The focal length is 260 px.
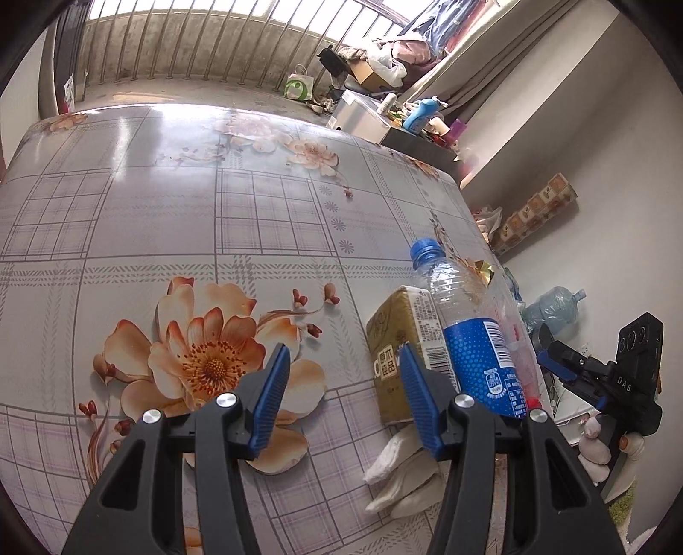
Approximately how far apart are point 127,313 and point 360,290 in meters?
0.167

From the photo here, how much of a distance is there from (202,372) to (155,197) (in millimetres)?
140

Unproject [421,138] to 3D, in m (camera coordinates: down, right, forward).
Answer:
(-0.621, 0.334, 0.933)

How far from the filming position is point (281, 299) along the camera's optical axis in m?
0.170

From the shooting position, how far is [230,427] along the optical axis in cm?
6.5

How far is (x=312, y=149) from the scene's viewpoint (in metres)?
0.289

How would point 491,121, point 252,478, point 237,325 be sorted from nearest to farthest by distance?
point 252,478, point 237,325, point 491,121

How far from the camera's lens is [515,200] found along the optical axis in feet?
4.503

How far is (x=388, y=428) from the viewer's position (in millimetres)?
154

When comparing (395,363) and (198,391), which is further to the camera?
(395,363)

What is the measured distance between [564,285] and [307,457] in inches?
72.17

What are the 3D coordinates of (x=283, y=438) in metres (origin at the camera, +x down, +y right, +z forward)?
(0.082, -0.032, 0.123)

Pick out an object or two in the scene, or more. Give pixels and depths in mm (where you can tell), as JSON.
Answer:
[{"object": "brown drink carton", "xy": [401, 341]}, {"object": "flowered tablecloth", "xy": [170, 222], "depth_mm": 155}, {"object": "blue label", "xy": [477, 341], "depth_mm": 143}]

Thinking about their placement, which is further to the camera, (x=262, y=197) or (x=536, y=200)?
(x=536, y=200)

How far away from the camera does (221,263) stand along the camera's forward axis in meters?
0.161

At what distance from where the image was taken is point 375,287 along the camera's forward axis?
0.216m

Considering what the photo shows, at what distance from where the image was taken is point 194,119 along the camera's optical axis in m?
0.225

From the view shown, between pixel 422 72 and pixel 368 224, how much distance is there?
1.504m
